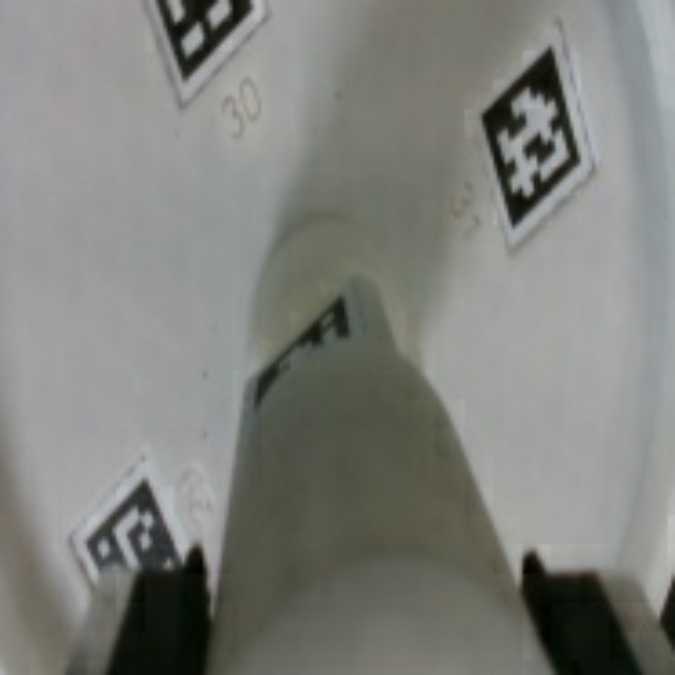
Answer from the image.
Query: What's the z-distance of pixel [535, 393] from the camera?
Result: 16.2 centimeters
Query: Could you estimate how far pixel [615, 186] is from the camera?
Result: 15.4 centimeters
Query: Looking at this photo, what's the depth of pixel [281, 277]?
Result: 14.4 centimeters
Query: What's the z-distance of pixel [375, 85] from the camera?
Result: 14.4 centimeters
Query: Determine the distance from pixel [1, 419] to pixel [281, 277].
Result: 7.7 centimeters
